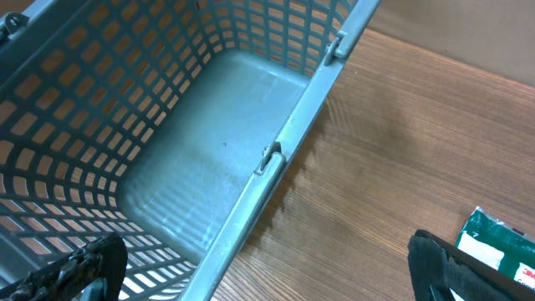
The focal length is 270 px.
The fingertips would come level with the basket at <164, 92> after a forward move of 14.7 inches.
In this image, the basket at <164, 92> sits on the gripper's left.
